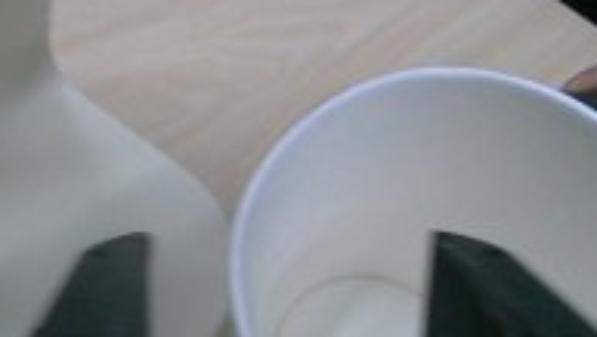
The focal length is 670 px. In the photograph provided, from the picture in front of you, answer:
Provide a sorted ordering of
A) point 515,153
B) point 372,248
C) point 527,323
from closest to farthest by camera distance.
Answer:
point 527,323 < point 515,153 < point 372,248

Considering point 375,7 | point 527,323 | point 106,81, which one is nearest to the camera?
point 527,323

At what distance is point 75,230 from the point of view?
201mm

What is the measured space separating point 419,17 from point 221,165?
0.20 m

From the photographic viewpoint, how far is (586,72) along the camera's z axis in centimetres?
21.3

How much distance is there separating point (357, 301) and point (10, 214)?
0.11 metres

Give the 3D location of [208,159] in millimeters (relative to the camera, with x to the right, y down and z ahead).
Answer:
(-35, -3, 261)

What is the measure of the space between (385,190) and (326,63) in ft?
0.55

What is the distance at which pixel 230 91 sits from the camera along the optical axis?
0.30 m

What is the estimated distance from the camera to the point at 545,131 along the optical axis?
16.3 centimetres

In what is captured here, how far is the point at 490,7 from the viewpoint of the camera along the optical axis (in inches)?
17.82

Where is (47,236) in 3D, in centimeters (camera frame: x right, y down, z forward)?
(-7.6, 2.0, 19.5)

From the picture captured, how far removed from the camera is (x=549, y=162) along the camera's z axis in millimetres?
166

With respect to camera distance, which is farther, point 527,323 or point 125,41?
point 125,41

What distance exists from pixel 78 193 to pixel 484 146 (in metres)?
0.12

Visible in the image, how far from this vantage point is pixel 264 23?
13.50 inches

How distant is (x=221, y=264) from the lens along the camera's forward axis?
0.21m

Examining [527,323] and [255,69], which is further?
[255,69]

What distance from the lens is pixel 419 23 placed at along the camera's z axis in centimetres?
40.2

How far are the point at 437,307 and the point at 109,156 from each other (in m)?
0.16

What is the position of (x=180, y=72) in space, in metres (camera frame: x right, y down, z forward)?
(-0.051, -0.041, 0.292)

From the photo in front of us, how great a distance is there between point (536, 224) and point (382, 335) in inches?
2.38

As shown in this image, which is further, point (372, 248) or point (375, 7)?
point (375, 7)
